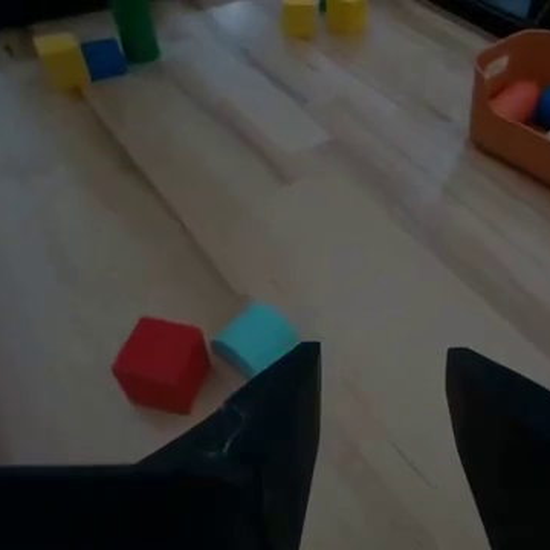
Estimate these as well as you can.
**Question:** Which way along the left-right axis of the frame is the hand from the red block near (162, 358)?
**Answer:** right

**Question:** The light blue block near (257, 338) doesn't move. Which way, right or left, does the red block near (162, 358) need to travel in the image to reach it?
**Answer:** right

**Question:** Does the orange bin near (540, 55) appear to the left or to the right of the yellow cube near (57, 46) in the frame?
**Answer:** right

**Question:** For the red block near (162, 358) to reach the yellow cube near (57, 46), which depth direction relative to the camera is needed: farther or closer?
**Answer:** farther

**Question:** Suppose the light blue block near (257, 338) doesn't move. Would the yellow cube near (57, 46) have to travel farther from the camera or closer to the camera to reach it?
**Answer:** closer

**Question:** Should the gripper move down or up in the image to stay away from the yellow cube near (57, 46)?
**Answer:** down

